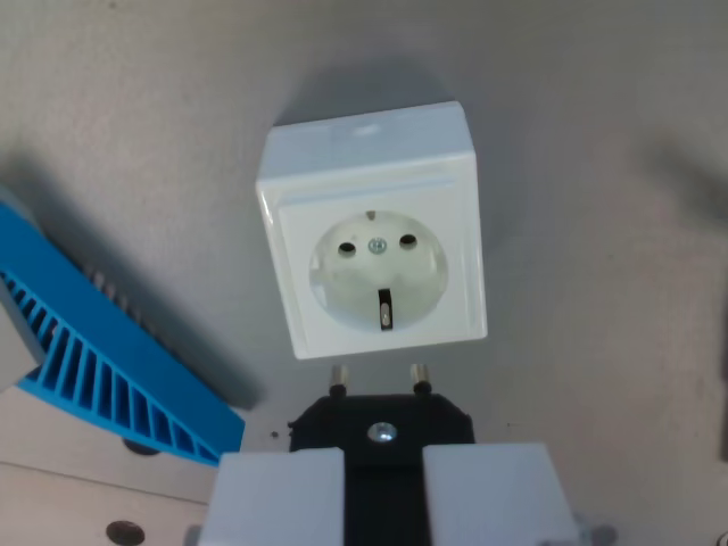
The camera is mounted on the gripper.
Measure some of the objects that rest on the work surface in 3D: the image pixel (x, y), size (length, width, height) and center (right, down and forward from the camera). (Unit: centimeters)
white power socket: [372, 221]; [6.1, 6.0, 5.1]; [0.4, -1.5, 21.9] cm

